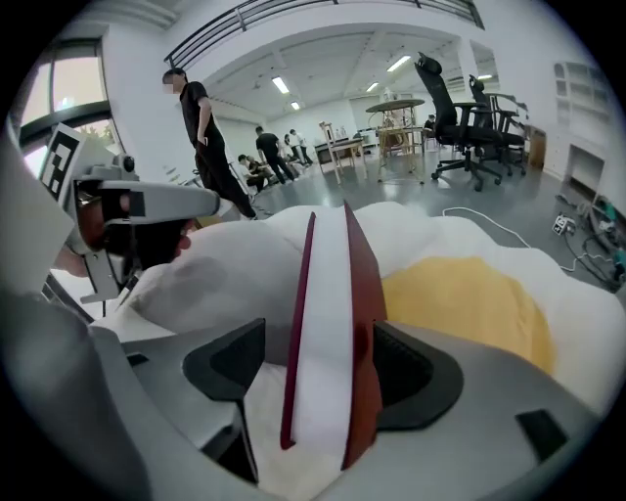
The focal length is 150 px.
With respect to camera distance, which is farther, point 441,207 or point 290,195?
point 290,195

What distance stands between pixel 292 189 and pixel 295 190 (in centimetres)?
15.6

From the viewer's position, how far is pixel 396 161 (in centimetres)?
180.5

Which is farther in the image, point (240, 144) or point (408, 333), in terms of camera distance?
point (240, 144)

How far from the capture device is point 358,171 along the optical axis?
1828 millimetres

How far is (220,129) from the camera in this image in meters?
2.844

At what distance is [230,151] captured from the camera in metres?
3.126

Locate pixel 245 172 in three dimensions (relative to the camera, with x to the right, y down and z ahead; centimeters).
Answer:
(-193.6, -214.2, 363.8)

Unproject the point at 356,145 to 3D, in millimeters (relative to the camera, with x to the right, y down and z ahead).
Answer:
(405, -1024, 1251)

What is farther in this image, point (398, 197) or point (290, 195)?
point (290, 195)

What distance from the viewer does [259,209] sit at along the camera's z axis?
5.882 ft

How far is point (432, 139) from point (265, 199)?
528.6 cm

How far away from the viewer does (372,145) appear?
5.868 meters

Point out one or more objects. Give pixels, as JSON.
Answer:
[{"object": "book", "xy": [328, 324]}]

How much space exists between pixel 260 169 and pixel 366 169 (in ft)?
11.952

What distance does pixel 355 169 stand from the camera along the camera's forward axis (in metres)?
1.952

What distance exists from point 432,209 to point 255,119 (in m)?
6.950

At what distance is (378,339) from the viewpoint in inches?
5.30
